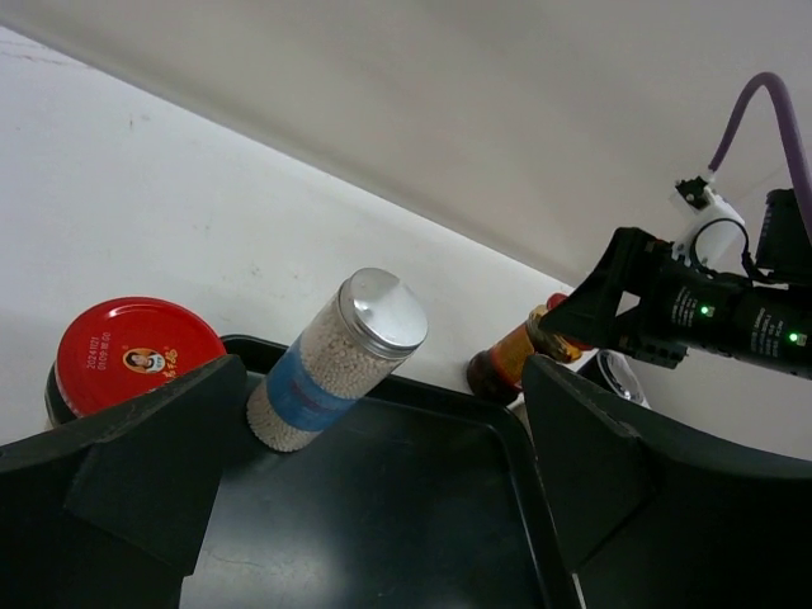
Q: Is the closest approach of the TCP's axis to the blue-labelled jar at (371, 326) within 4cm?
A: no
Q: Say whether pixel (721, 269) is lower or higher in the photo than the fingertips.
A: In the photo, pixel (721, 269) appears higher than the fingertips.
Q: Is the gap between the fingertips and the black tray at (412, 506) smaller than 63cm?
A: yes
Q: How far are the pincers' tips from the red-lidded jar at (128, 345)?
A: My estimate: 11.6cm.
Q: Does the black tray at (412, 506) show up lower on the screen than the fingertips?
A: Yes.
